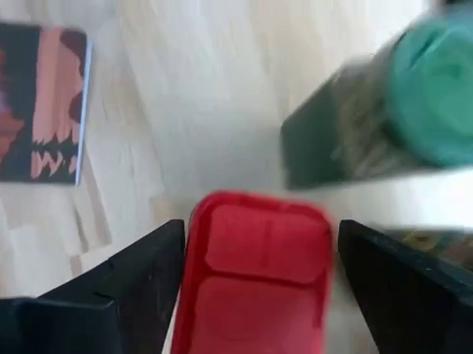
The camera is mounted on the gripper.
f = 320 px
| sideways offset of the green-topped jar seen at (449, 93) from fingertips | Right: 1.7 in |
